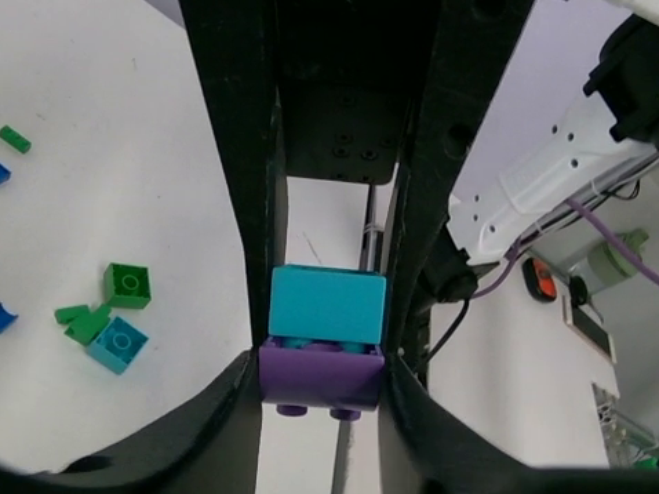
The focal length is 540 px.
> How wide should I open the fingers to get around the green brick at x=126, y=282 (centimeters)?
3.5
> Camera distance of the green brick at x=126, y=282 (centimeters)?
44.9
